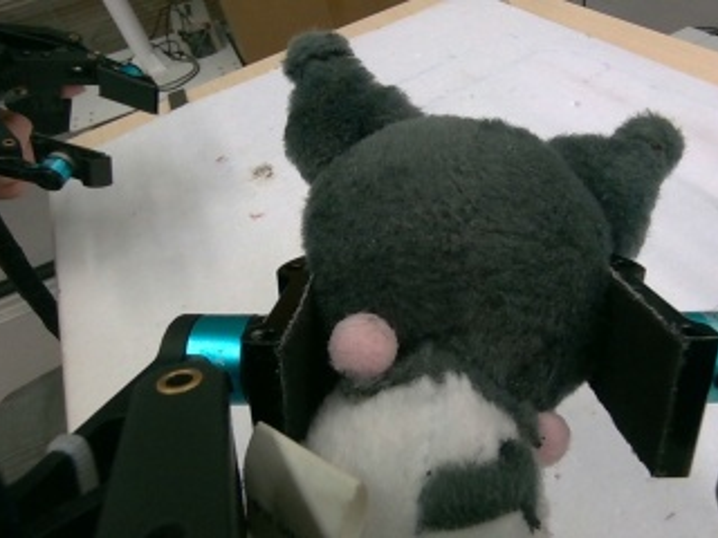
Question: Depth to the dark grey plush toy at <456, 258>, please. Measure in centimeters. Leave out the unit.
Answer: 7.5

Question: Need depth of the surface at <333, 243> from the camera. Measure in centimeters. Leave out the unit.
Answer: 8.4

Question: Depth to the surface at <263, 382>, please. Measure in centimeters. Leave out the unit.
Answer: 7.5

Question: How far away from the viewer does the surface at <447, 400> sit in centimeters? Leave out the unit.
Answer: 6.8

